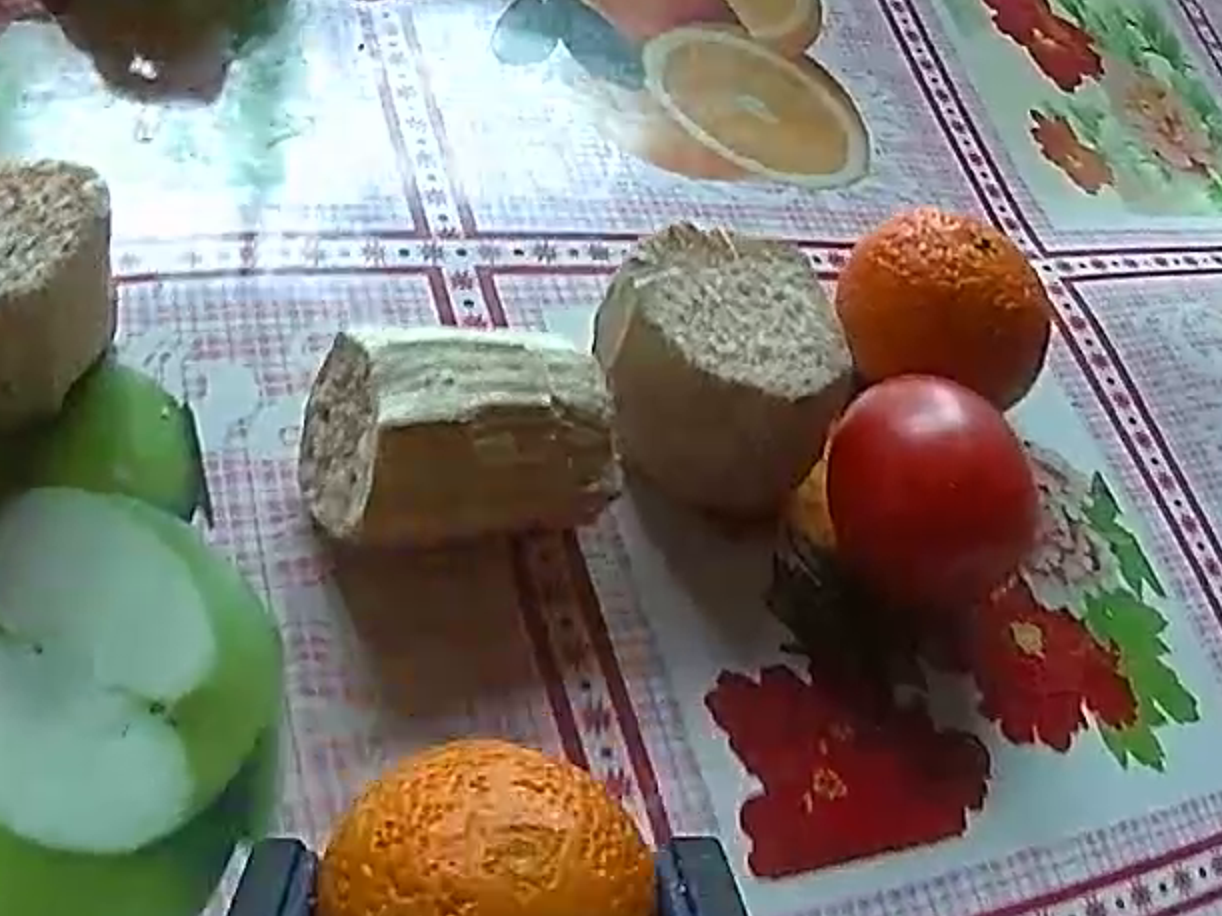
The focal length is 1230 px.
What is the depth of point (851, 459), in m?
0.160
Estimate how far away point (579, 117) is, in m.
0.218
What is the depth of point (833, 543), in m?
0.176
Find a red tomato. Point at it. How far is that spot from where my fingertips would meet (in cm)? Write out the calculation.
Where the fingertips would meet: pixel (476, 876), depth ≈ 13.1 cm
Red tomato: pixel (937, 503), depth ≈ 15.4 cm
Forward = object depth - fingertip depth = 15.4 - 13.1 = 2.3 cm
Right of the fingertips ≈ 6.0 cm
Down from the fingertips ≈ -4.2 cm
Total distance = √(forward² + right² + down²) = √(2.3² + 6.0² + (-4.2)²) = 7.7 cm
